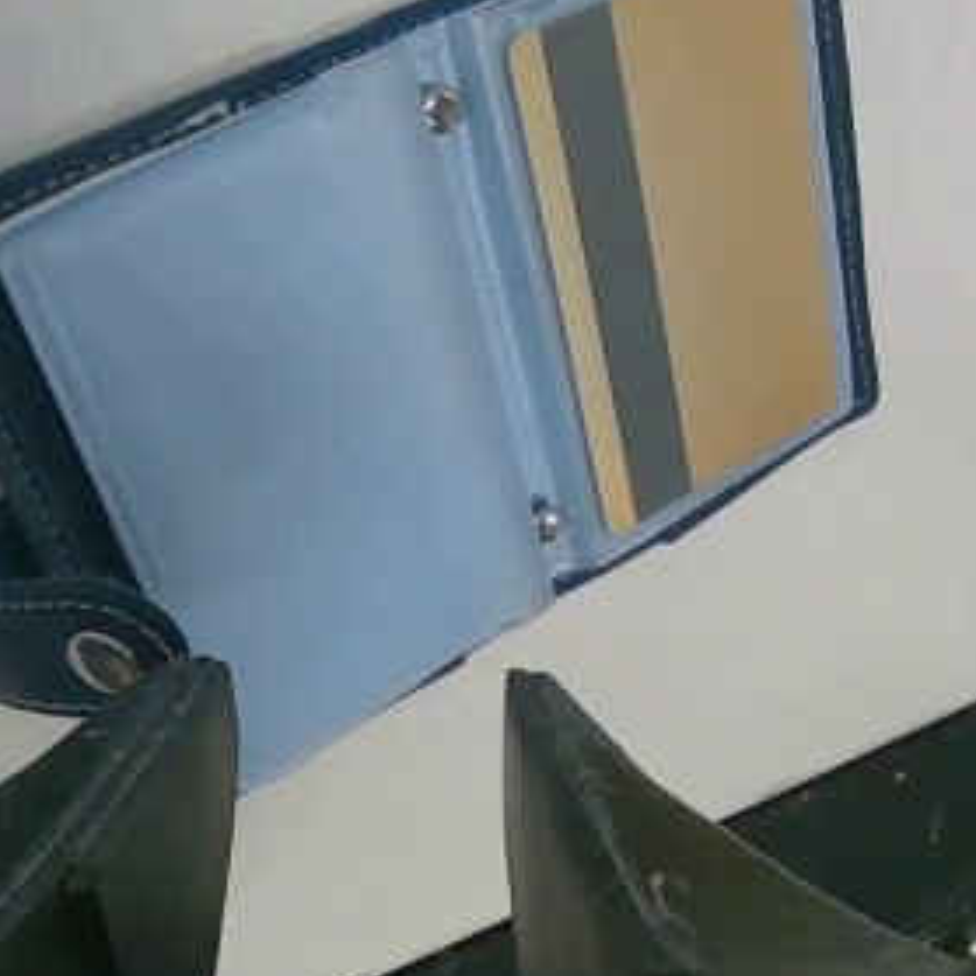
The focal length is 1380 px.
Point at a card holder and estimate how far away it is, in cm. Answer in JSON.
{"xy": [344, 355], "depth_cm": 19.5}
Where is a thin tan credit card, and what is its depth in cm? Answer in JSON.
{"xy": [673, 92], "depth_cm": 21.0}
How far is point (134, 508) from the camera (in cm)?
18.3
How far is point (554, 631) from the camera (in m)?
0.25
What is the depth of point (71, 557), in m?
0.18
